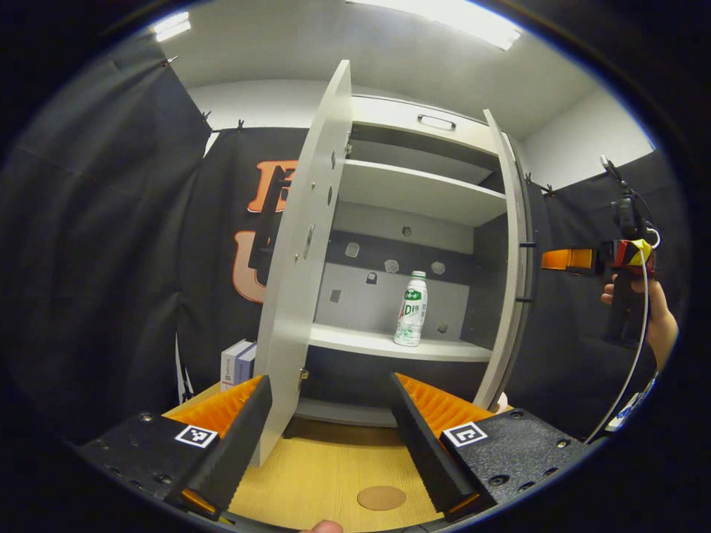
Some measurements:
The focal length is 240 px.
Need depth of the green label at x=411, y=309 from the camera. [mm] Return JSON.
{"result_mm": 555}

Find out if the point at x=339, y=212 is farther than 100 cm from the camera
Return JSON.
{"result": false}

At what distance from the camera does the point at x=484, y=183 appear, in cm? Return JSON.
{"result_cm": 68.8}

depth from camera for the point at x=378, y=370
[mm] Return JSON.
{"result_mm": 653}

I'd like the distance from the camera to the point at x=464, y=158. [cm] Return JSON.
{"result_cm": 59.9}

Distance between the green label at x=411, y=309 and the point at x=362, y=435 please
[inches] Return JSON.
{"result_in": 16.9}

